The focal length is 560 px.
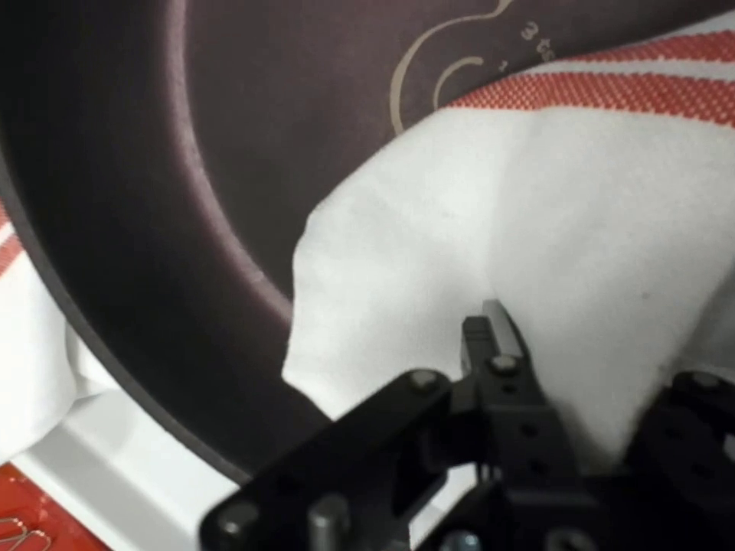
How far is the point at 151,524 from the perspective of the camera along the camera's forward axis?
0.31 meters

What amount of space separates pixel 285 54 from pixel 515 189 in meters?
0.10

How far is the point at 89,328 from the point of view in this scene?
0.604 ft

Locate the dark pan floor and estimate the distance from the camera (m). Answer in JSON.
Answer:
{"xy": [293, 100], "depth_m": 0.199}

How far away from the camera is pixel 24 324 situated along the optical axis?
26.9cm

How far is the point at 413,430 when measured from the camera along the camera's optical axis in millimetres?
106

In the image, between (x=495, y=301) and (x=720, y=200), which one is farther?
(x=495, y=301)

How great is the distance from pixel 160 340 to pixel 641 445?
0.529 ft

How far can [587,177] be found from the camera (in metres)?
0.13

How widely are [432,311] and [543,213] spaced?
1.78 inches

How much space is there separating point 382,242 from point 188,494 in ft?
0.71

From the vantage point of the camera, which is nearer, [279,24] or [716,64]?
[716,64]

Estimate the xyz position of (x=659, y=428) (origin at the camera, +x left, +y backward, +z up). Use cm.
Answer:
(-5.2, -9.5, -2.7)

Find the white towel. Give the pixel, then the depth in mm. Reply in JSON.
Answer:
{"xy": [416, 223], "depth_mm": 169}

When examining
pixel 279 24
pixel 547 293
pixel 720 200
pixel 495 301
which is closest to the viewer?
pixel 720 200

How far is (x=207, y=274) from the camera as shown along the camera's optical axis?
215mm

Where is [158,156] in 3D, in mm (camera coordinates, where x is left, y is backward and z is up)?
(72, -202, 41)

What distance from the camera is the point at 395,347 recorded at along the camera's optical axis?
0.562 ft

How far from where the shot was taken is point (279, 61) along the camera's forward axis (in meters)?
0.20
